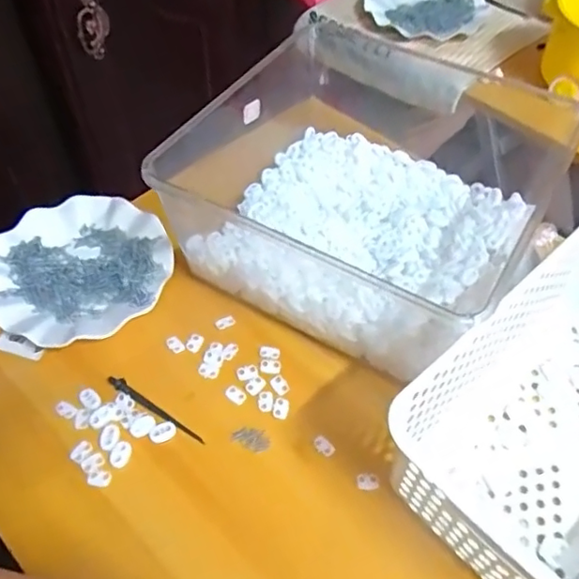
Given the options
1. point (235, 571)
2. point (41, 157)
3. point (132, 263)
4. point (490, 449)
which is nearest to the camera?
point (235, 571)

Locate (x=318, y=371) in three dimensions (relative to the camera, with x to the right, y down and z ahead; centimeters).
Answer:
(2.6, 7.5, 53.2)

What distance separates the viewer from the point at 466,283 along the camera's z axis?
0.534 meters

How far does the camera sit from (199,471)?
0.471m

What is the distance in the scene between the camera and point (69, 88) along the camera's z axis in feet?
2.813

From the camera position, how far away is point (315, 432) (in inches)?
19.27

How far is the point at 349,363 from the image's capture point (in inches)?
21.33

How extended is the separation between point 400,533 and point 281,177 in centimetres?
38.2

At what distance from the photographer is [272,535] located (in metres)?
0.450

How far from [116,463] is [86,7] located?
58.9 cm

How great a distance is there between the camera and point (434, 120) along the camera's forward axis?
955 mm

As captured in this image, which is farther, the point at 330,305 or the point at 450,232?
the point at 450,232

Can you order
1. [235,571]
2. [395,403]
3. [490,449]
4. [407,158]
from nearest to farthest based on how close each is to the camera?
[395,403]
[235,571]
[490,449]
[407,158]

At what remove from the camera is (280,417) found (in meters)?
0.500

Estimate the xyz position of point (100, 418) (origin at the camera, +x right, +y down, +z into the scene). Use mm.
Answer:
(-162, 110, 489)

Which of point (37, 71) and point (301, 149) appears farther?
point (37, 71)

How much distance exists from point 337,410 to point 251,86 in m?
0.317

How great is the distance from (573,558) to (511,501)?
55mm

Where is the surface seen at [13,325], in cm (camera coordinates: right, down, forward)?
(-25.3, 3.3, 52.3)

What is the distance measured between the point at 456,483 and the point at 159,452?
0.788 ft

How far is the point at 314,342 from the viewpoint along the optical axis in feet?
1.811

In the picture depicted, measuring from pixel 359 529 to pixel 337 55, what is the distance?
0.709 m

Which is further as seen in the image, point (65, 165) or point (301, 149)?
point (65, 165)
